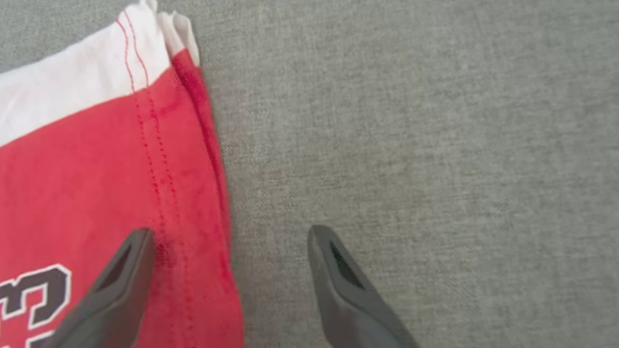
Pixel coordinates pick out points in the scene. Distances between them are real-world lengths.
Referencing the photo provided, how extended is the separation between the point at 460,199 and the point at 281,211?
5.0 centimetres

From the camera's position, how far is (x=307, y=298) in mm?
108

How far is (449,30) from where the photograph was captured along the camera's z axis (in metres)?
0.131

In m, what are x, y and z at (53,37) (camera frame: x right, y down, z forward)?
(-0.105, -0.058, 0.152)

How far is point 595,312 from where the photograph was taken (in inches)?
4.06

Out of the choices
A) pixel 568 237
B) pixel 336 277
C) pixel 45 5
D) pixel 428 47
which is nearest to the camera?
pixel 336 277

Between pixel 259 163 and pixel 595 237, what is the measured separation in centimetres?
9.2

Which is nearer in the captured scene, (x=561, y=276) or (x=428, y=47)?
(x=561, y=276)

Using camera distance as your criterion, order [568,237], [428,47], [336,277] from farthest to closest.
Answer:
[428,47], [568,237], [336,277]

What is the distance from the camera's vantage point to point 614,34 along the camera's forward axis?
0.126m

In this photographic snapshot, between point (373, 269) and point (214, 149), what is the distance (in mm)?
61

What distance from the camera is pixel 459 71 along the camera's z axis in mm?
126

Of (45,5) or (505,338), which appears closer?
(505,338)

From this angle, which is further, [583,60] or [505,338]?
[583,60]

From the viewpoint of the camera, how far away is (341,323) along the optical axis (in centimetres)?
8.0

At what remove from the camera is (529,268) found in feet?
0.352

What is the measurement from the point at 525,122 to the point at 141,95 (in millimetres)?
117

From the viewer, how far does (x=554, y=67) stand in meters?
0.124

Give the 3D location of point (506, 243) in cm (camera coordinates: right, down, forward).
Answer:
(5.2, 1.9, 10.9)

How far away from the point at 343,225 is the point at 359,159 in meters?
0.020

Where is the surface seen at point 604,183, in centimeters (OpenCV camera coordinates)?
(7.7, 0.3, 11.3)

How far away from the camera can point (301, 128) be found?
0.125m
